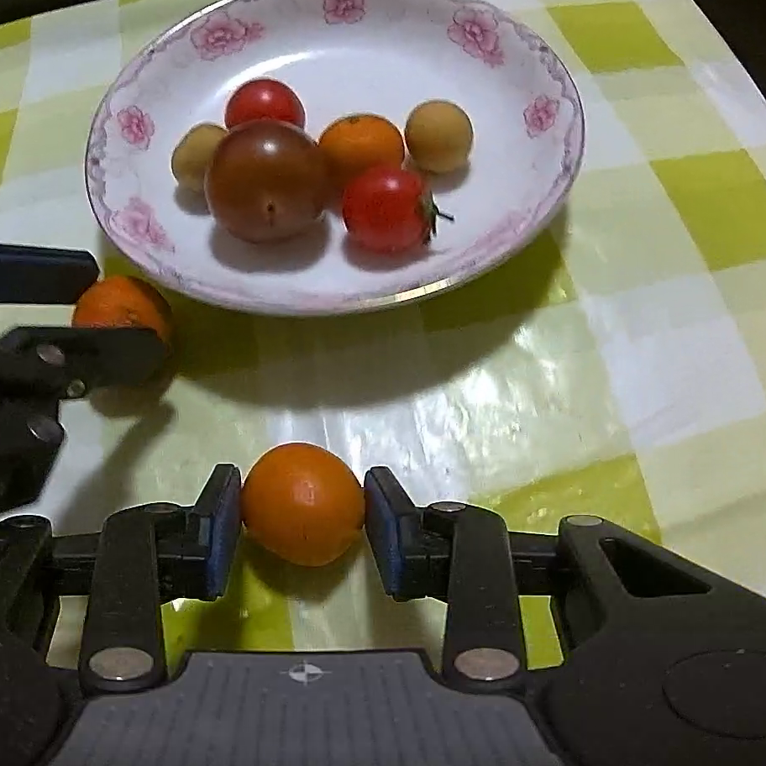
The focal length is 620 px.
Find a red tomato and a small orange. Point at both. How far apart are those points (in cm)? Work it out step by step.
Red tomato: pixel (255, 100), depth: about 21.3 cm
Small orange: pixel (302, 506), depth: about 13.1 cm
Offset in the image plane: about 12.2 cm
Depth offset = 21.3 - 13.1 = 8.2 cm
Distance = sqrt(offset in the image plane^2 + depth offset^2) = sqrt(12.2^2 + 8.2^2) = 14.7 cm
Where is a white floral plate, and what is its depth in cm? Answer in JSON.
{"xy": [358, 43], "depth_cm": 25.7}
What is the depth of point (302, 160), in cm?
18.7
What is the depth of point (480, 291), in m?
0.200
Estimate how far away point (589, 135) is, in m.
0.228
